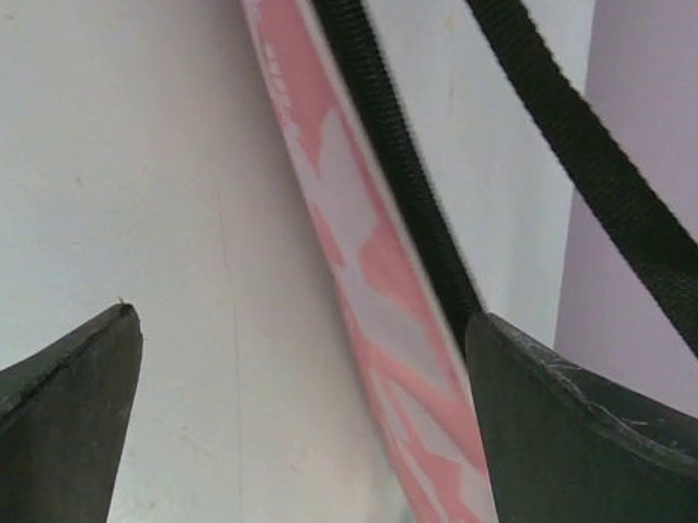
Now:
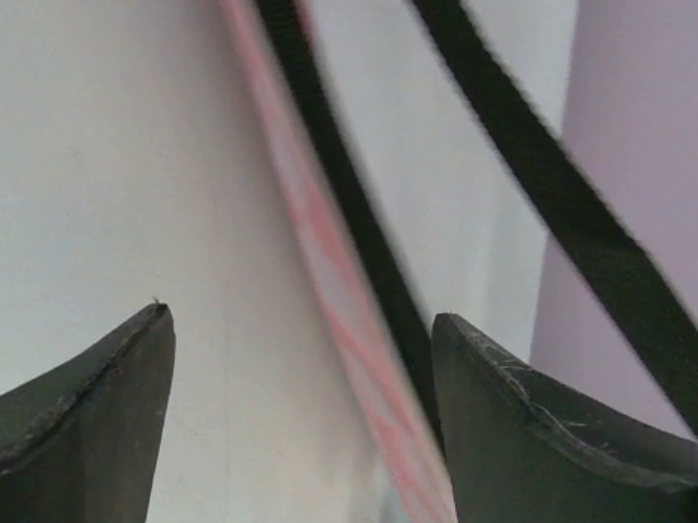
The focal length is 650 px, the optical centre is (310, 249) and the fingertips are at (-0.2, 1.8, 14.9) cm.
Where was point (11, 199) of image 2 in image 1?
[16, 228]
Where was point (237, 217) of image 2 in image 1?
[247, 232]
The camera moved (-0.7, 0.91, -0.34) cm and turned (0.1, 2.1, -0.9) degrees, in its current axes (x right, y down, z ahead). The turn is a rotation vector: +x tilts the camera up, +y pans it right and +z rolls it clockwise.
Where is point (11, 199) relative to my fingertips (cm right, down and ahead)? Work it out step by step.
Same point in image 1: (16, 228)
Lens distortion: small
Corrected for the turn = (16, 228) rotated by (-0.1, -2.1, 0.9) degrees = (-13, 224)
Disparity in y = 224 - 199 = 25 px
Pixels from centre = 224 - 249 = -25 px
Depth = (focal length * move down - pixels from centre * move ahead) / disparity = (650 * 0.91 - (-25) * (-0.34)) / 25 = (591.5 - 8.5) / 25 = 583 / 25 = 23.3 cm
Right of the camera = (x - centre x) * depth / focal length = (11 - 310) * 23.3 / 650 = -10.7 cm
Down from the camera = (y - centre y) * depth / focal length = (199 - 249) * 23.3 / 650 = -1.8 cm
From the fingertips = (right, down, depth) - fingertips = (-10.7, -1.8, 23.3) - (-0.2, 1.8, 14.9) = (-10.5, -3.6, 8.4) cm
Is that point where the fingertips would close? no
